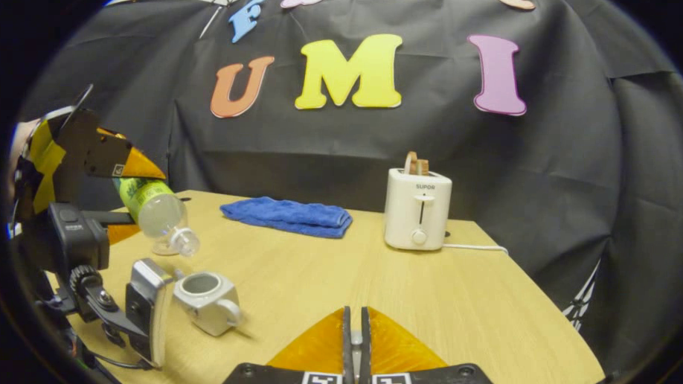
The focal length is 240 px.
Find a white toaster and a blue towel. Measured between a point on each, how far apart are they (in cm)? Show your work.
White toaster: pixel (419, 193), depth ≈ 43.3 cm
Blue towel: pixel (319, 220), depth ≈ 55.0 cm
Difference in the image plane ≈ 21.6 cm
Depth difference = 55.0 − 43.3 = 11.7 cm
Straight-line distance = √(difference in the image plane² + depth difference²) = √(21.6² + 11.7²) = 24.6 cm
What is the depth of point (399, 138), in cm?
63.3
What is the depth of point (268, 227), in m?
0.548
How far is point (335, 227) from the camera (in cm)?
54.9
